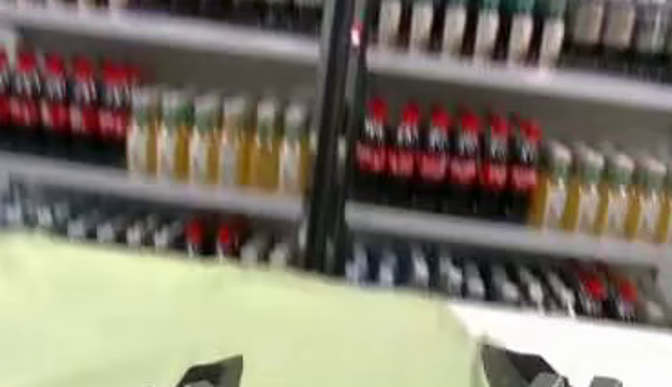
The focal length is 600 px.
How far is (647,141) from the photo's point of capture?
1361 mm

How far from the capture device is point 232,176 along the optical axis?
1.140 meters

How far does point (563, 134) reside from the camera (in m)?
1.351

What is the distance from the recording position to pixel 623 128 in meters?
1.363

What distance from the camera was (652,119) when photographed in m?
1.361
